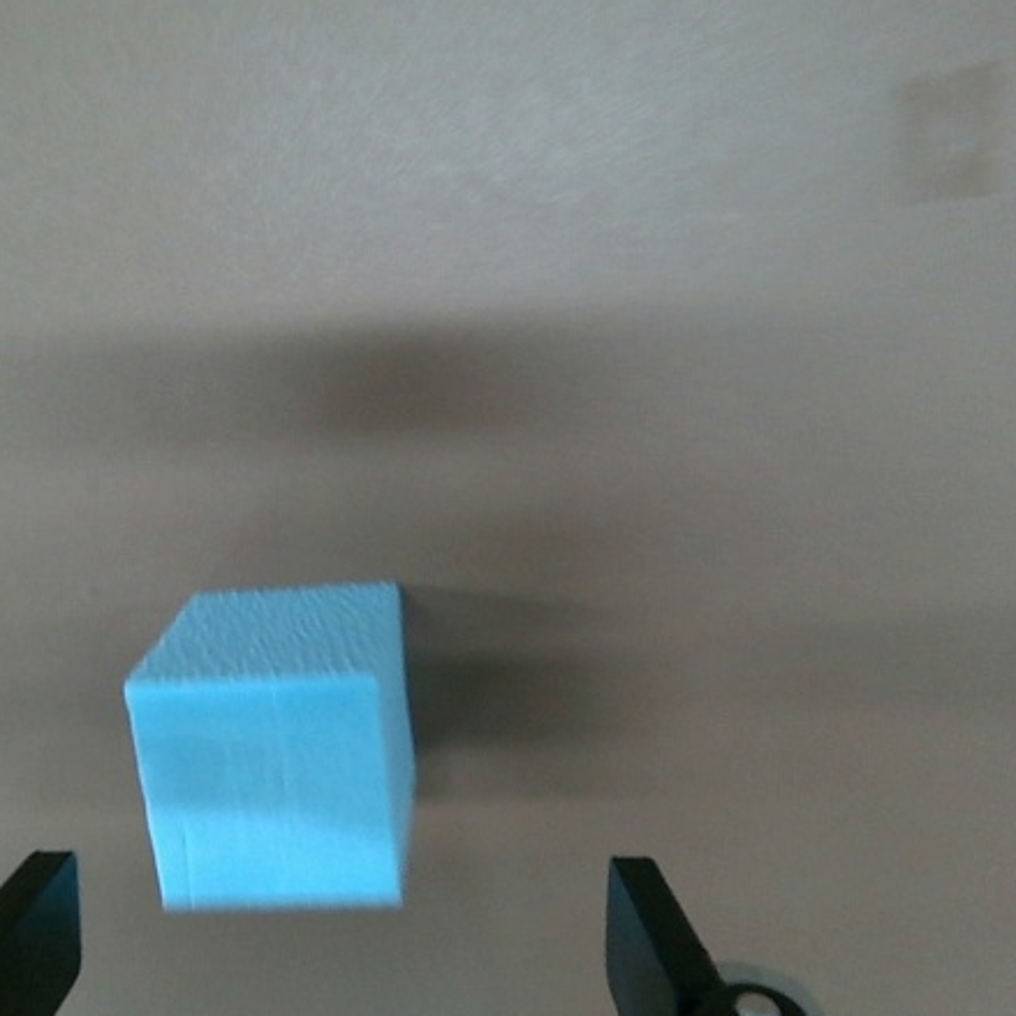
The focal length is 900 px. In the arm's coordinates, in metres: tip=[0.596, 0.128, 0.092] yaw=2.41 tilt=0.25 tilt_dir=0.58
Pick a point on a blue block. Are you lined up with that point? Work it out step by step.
Blue block: at (276, 746)
Spot straight below the gripper: (372, 734)
Offset right in the picture ≈ -0.023 m
Offset up in the picture ≈ -0.004 m
Picture right, in the arm's axes = (cos(yaw), sin(yaw)) = (cos(2.41), sin(2.41)) = (-0.744, 0.668)
Picture up, in the arm's axes = (-sin(yaw), cos(yaw)) = (-0.668, -0.744)
Move = offset right × picture right + offset up × picture up = -0.023 × (-0.744, 0.668) + (-0.004) × (-0.668, -0.744) = (0.020, -0.012) m
Goal = tip + move = (0.596, 0.128) + (0.020, -0.012) = (0.616, 0.116) m
Distance to move = √(0.020² + (-0.012)²) = 0.023 m
Lined up (within 0.02 m)? 0.023 ≥ 0.02, so no
